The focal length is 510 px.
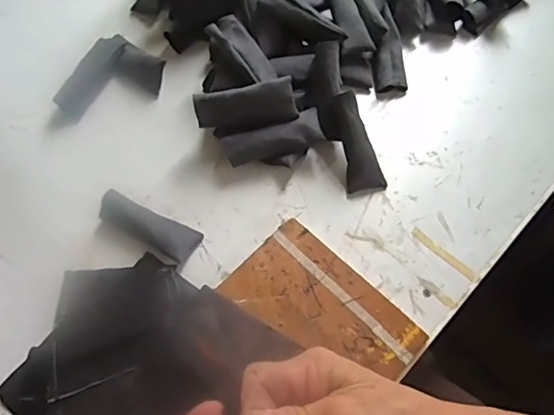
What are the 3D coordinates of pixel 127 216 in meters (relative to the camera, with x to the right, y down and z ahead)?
(-0.152, 0.010, 0.513)

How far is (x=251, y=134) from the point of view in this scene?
1.749 feet

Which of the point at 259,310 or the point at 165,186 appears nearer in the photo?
the point at 259,310

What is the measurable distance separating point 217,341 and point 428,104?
365 mm

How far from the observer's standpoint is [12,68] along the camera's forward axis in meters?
0.624

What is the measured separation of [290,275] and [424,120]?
0.248m

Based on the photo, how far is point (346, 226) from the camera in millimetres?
530

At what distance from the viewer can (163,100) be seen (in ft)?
1.968

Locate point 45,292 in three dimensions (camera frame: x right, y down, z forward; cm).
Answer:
(-23.1, 8.5, 50.7)

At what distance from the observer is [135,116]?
59.6cm

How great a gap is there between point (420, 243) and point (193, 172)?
0.255m

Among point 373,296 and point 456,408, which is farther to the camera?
point 373,296

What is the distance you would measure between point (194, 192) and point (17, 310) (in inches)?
8.29

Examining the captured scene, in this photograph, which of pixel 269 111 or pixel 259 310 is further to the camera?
pixel 269 111

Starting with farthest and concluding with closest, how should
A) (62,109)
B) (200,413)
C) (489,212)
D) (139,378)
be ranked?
1. (62,109)
2. (489,212)
3. (139,378)
4. (200,413)

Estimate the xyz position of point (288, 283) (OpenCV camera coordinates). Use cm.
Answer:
(1.1, 7.4, 49.2)

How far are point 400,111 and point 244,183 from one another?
0.662 feet

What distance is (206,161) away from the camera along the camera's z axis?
0.566m

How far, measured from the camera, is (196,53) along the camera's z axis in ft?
2.053

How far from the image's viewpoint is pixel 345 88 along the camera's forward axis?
23.17 inches

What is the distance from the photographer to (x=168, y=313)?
45.3 centimetres

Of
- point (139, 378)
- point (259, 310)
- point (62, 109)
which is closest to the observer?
point (139, 378)

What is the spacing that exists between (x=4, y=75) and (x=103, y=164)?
182 mm
